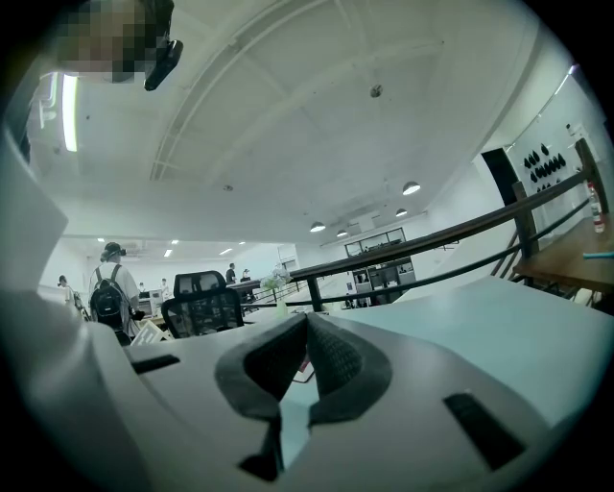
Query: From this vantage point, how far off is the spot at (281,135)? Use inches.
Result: Depth: 86.3 in.
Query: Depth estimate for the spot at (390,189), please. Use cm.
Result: Approximately 415.6 cm.
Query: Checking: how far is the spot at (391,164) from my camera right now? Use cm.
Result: The camera is 313.2 cm from the spot at (391,164).
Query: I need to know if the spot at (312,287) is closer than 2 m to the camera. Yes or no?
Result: yes
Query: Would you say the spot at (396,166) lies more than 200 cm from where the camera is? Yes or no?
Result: yes
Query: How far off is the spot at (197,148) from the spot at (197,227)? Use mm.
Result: 1517 mm or so.
